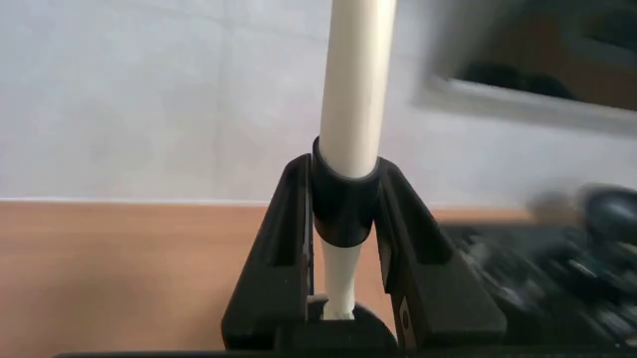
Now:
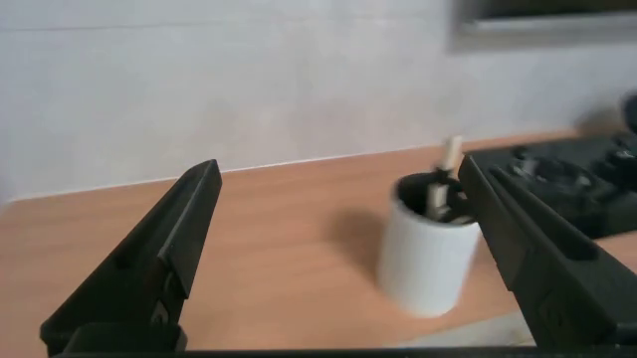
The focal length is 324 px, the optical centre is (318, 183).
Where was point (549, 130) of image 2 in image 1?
[503, 208]
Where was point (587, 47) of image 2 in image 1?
[558, 131]
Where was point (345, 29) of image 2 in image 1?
[287, 47]
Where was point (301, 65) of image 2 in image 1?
[219, 80]
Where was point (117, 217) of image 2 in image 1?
out of view
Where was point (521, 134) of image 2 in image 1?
[473, 208]
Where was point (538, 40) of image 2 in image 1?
[512, 113]
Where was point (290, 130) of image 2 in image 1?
[195, 159]
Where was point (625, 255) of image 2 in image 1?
out of view
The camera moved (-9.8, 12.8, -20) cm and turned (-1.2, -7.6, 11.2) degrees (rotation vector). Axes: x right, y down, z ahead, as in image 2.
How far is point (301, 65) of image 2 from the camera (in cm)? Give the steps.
In image 1: (219, 80)
Lens distortion: small
With the camera's turn undone = (219, 80) rotated by (1.2, 7.6, -11.2) degrees = (246, 93)
Disparity in x = 246 − 301 = -55 px
Pixels from centre = 246 − 318 = -72 px
Depth = (focal length × move right − pixels from centre × move ahead) / disparity = (324 × (-9.8) − (-72) × (-20)) / (-55) = (-3175.2 − 1440) / (-55) = -4615.2 / (-55) = 83.9 cm
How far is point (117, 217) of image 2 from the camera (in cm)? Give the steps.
In image 1: out of view, so can't triangulate
Estimated depth ≈ 73.5 cm
